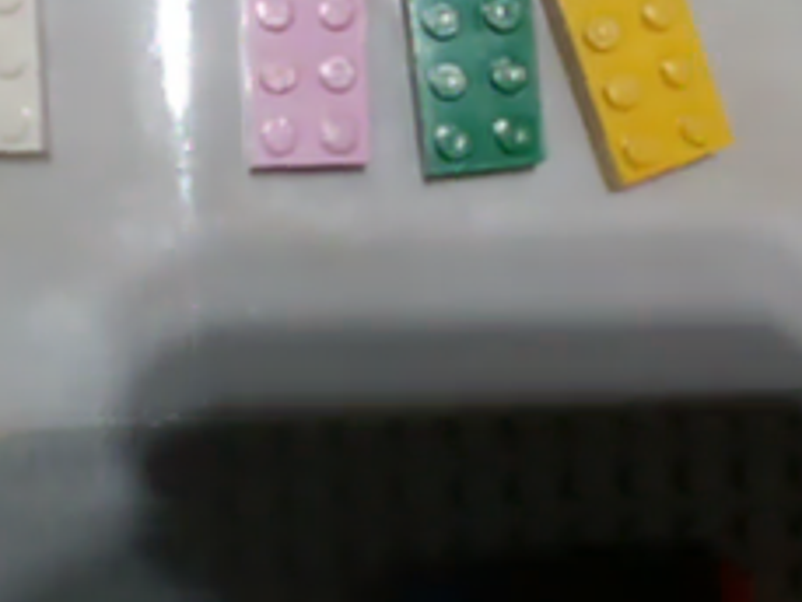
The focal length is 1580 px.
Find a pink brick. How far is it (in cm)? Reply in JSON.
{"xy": [306, 110], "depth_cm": 21.1}
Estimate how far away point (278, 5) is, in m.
0.208
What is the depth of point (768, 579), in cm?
22.6
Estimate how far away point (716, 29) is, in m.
0.218
